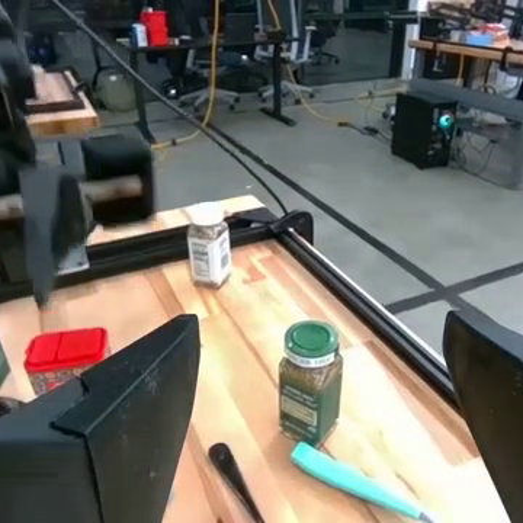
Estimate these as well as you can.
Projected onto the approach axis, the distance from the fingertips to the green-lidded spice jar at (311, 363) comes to 22.4 cm.
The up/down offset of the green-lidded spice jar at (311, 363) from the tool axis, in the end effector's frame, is 15.2 cm down.
